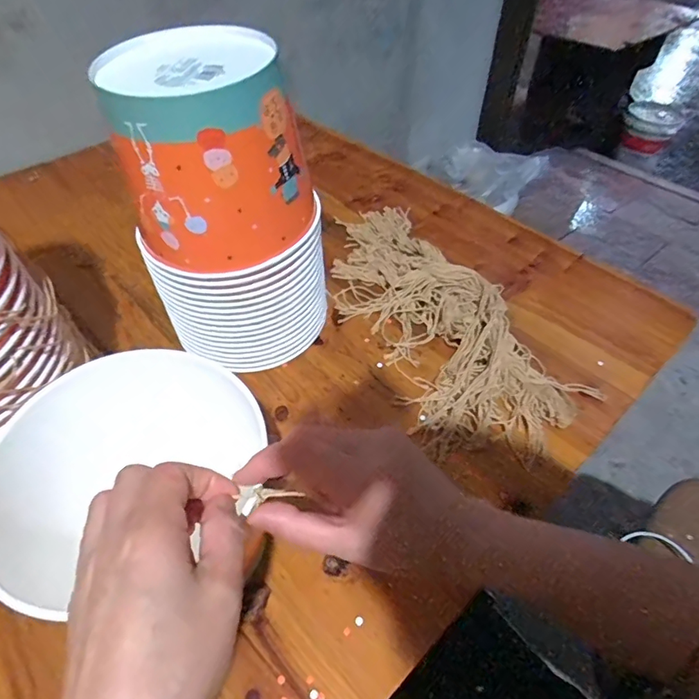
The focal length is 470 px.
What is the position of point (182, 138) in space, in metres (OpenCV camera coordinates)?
(-0.113, -0.143, 0.318)

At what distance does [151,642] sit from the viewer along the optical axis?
17.5 centimetres

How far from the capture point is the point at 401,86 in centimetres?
134.7

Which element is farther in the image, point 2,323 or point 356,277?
point 356,277

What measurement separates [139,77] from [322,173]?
1.354 ft

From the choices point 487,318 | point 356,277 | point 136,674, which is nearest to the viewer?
point 136,674

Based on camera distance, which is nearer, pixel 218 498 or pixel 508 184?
pixel 218 498

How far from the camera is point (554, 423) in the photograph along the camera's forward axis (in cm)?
43.3

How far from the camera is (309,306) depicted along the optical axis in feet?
1.536

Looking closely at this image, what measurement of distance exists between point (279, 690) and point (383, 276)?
405mm

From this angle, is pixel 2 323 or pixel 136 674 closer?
pixel 136 674

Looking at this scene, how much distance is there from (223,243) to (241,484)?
19.5 cm

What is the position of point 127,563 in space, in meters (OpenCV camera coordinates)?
(-0.088, 0.085, 0.187)

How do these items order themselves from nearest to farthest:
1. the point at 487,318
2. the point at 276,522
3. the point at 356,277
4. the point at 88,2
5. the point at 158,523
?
the point at 158,523, the point at 276,522, the point at 487,318, the point at 356,277, the point at 88,2

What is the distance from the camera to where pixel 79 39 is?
2.313 ft

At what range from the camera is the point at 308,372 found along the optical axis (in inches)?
19.08

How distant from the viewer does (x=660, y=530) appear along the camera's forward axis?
669mm

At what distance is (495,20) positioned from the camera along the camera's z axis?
3.875ft

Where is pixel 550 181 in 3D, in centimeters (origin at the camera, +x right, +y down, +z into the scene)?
(102.0, -85.1, 237.6)

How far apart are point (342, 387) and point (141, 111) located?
0.935 ft

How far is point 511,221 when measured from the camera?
0.626 m

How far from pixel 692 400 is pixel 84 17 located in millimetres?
1450

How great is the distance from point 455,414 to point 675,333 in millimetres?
270
